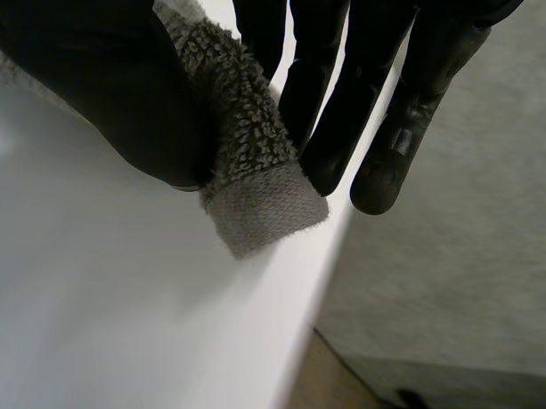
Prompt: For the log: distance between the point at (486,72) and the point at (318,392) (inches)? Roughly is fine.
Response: I'd say 39 inches.

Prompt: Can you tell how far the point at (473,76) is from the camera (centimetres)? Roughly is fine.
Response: Roughly 59 centimetres.

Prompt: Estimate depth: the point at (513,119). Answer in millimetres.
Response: The camera is 603 millimetres from the point at (513,119).

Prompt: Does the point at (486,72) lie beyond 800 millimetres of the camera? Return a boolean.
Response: false

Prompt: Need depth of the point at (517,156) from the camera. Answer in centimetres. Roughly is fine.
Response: Close to 64 centimetres.

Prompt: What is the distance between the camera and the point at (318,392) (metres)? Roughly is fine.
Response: The camera is 1.10 metres from the point at (318,392).

